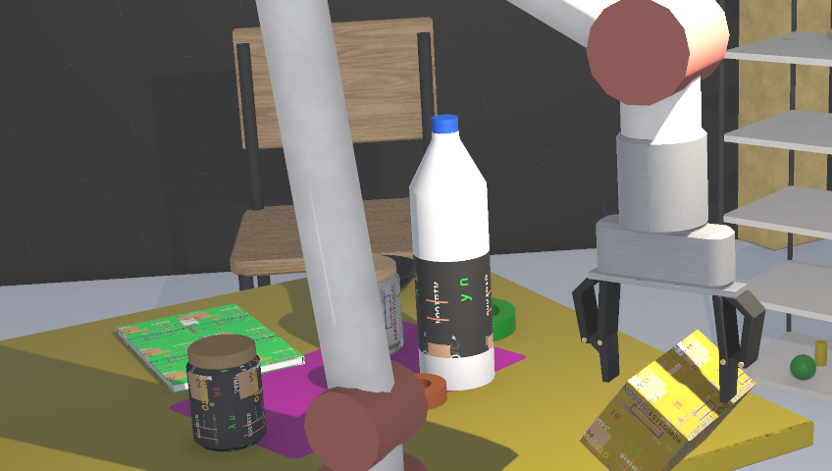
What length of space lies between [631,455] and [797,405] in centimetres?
205.6

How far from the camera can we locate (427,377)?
1.659 m

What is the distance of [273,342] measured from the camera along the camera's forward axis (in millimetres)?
1823

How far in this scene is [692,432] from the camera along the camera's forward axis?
3.733 ft

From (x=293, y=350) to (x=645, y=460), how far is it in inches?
28.23

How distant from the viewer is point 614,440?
117.0 cm

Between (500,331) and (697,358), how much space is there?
616mm

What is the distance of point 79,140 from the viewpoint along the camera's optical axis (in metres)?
4.157

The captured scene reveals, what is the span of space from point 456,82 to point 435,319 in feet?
8.402

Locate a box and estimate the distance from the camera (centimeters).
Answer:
(664, 410), 114.1 centimeters

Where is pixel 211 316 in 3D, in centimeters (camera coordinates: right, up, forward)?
(-27.3, -10.8, 193.6)

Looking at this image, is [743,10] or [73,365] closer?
[73,365]

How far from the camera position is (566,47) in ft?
13.569

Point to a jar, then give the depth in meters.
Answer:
(226, 392), 1.513 meters

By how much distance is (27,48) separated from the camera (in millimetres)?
4079

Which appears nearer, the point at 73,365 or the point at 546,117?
the point at 73,365

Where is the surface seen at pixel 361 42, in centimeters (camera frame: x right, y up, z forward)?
(-11.5, 40.6, 305.1)

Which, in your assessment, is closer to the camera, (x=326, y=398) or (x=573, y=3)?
(x=573, y=3)

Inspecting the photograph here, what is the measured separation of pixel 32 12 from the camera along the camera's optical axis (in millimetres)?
4052
